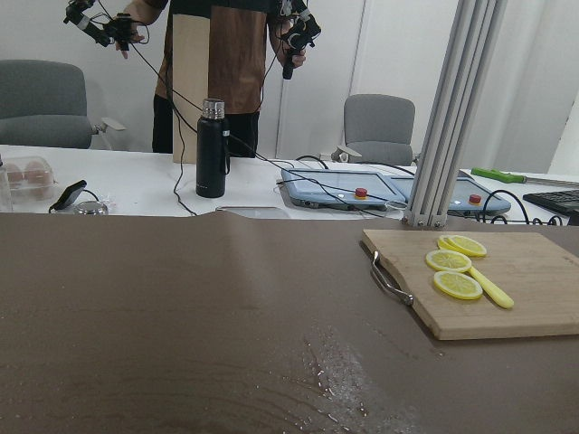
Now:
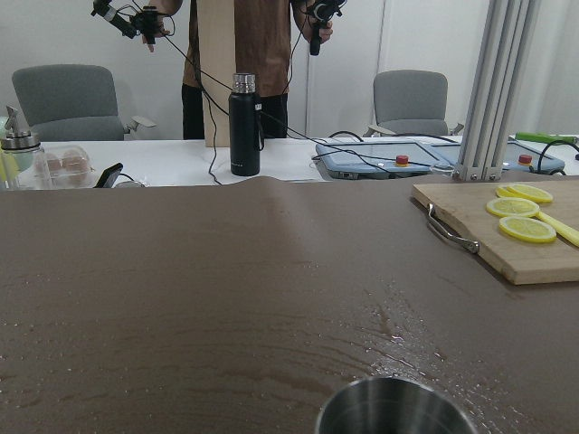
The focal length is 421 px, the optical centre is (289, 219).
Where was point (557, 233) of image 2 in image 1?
[483, 291]
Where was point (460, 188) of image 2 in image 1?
[405, 236]
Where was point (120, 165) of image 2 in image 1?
[84, 183]
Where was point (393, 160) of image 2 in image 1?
[353, 192]
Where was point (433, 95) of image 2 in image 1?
[401, 120]
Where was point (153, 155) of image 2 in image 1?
[119, 168]
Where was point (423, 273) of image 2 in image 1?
[360, 324]
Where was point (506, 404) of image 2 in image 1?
out of view
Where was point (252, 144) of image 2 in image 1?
[218, 168]
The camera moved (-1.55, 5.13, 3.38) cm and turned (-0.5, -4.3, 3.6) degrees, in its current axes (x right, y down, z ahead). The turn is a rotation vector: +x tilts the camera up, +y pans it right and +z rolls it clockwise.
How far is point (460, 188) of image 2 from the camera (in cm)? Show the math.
Same point in image 1: (405, 236)
Lens distortion: small
Without the rotation = (405, 236) rotated by (0.5, 4.3, -3.6) degrees = (440, 224)
Disparity in y = 224 − 188 = 36 px
Pixels from centre = 224 − 219 = 5 px
Depth = (focal length × move down − pixels from centre × move ahead) ÷ disparity = (421 × 5.13 − 5 × 3.38) ÷ 36 = (2159.73 − 16.9) ÷ 36 = 2142.83 ÷ 36 = 59.5 cm
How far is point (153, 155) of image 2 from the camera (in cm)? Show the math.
Same point in image 1: (119, 168)
Lens distortion: small
Without the rotation = (119, 168) rotated by (0.5, 4.3, -3.6) degrees = (152, 175)
Disparity in y = 175 − 155 = 20 px
Pixels from centre = 175 − 219 = -44 px
Depth = (focal length × move down − pixels from centre × move ahead) ÷ disparity = (421 × 5.13 − (-44) × 3.38) ÷ 20 = (2159.73 − (-148.72)) ÷ 20 = 2308.45 ÷ 20 = 115.4 cm
